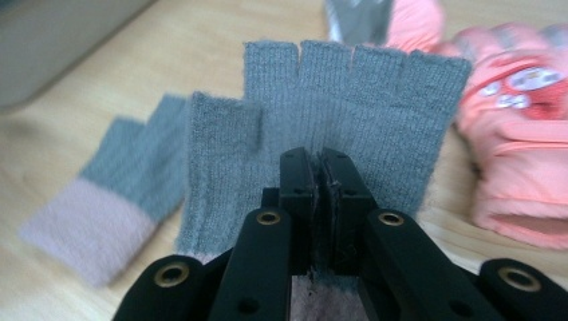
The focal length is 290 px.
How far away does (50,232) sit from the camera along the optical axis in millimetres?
199

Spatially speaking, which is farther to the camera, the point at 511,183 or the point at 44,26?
the point at 44,26

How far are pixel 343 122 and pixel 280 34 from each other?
9.76 inches

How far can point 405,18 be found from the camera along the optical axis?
0.809 feet

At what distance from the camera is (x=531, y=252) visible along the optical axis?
0.598ft

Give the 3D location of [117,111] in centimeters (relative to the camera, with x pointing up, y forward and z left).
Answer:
(4.6, 27.4, 15.7)

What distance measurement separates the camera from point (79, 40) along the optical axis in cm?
30.7

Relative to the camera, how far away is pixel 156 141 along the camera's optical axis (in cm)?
23.5

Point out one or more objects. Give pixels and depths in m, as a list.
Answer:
- held glove (355,106): 0.106 m
- pink ski gloves (523,121): 0.183 m

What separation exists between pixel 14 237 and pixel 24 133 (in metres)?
0.107

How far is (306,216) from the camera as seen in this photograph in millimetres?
74

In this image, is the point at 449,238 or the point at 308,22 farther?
the point at 308,22

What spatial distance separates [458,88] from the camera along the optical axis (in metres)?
0.104

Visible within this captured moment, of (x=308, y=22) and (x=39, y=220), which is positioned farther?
(x=308, y=22)

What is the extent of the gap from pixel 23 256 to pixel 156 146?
11.8cm

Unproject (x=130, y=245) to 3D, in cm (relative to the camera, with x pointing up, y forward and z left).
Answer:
(-5.6, 19.0, 10.0)

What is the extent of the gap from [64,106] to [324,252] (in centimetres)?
31.1

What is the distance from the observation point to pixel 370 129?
0.337ft
